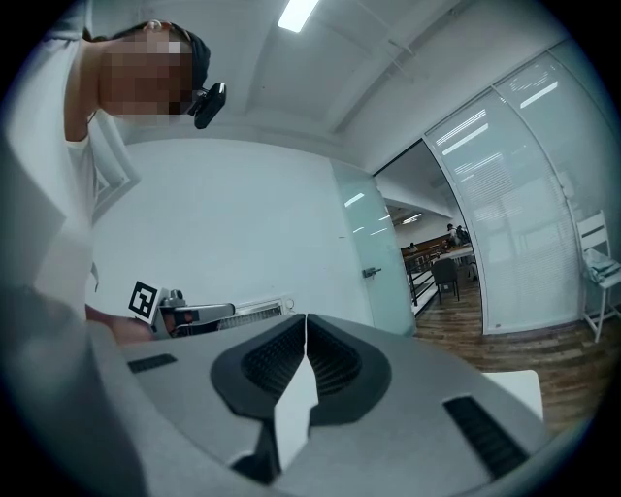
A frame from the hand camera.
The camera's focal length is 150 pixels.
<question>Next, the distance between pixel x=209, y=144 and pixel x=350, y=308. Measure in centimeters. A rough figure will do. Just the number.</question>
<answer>211</answer>
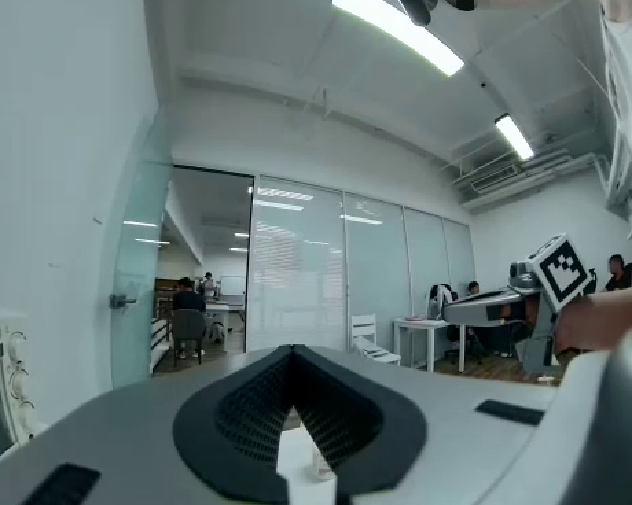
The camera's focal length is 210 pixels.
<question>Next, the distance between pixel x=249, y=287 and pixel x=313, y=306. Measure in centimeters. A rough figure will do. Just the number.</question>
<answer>73</answer>
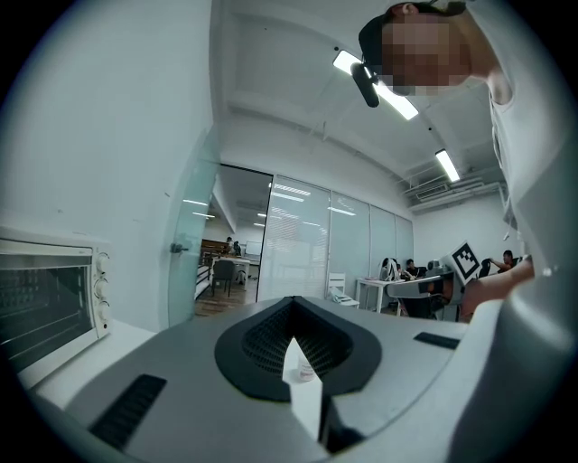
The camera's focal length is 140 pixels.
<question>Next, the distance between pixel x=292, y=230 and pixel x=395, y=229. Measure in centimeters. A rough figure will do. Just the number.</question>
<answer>292</answer>
